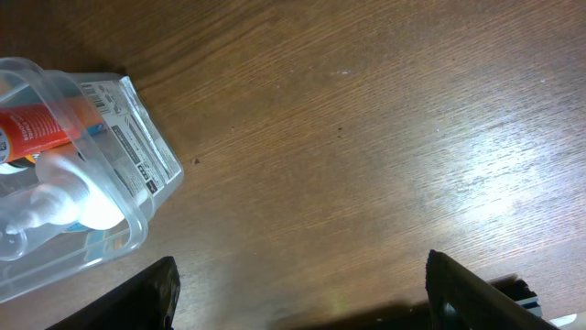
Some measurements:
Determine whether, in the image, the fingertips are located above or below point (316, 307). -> above
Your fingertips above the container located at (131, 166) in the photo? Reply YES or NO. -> NO
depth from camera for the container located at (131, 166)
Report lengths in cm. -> 20.9 cm
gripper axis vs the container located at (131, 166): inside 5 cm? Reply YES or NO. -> NO
